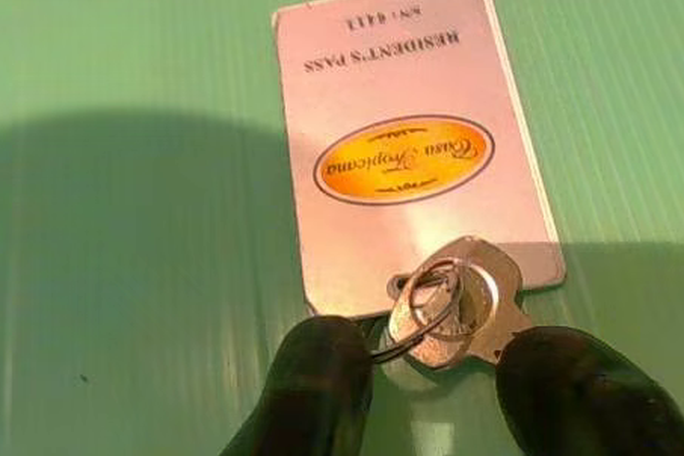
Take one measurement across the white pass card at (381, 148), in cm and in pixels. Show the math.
Actual span ≈ 4.9 cm
Edges: (292, 163), (524, 125)
Apparent span = √((524 - 292)² + (163 - 125)²) = 235 px
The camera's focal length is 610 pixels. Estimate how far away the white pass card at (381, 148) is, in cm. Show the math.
Distance from the camera = focal length · actual span / apparent span = 610 · 4.9 / 235 = 12.7 cm
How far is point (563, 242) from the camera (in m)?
0.118
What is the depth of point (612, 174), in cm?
12.3
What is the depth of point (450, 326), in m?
0.107
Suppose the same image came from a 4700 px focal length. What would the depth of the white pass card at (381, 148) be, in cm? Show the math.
Distance from the camera = focal length · actual span / apparent span = 4700 · 4.9 / 235 = 98.0 cm
